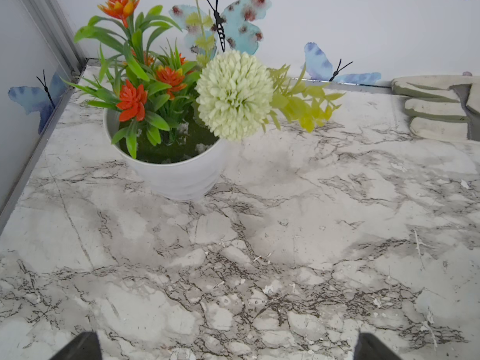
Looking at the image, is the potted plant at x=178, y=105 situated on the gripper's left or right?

left

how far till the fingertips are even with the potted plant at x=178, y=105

roughly 18.0 cm

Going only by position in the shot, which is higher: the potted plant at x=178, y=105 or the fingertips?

the potted plant at x=178, y=105

